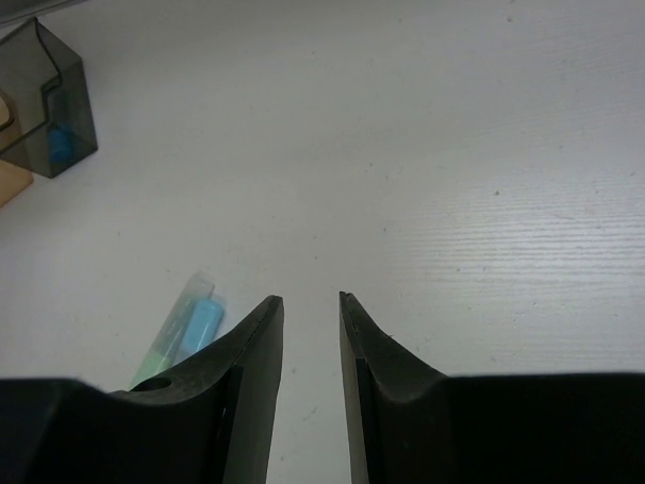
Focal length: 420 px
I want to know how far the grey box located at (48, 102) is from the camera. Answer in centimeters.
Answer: Roughly 43.4 cm from the viewpoint.
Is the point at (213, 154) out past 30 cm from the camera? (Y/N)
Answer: Y.
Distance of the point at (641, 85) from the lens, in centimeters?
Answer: The camera is 29.4 cm from the point at (641, 85).
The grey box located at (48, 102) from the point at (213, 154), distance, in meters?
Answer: It comes to 0.189 m.
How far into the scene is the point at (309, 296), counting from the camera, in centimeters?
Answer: Approximately 33.5 cm.
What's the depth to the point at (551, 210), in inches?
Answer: The point at (551, 210) sits about 11.5 in away.
